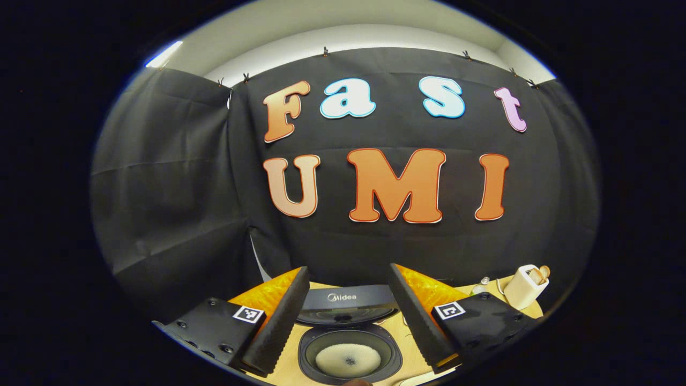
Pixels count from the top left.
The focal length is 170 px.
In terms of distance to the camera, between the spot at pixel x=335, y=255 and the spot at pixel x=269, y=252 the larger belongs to the spot at pixel x=269, y=252.
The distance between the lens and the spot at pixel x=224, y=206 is 0.765 meters.
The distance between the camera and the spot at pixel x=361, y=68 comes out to 0.558 meters.
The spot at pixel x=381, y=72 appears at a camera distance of 0.535 meters.
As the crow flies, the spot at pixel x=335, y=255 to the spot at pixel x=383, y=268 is 0.231 meters.
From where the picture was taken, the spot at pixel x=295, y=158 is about 0.720 meters away.
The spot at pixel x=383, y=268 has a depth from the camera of 0.685 meters.
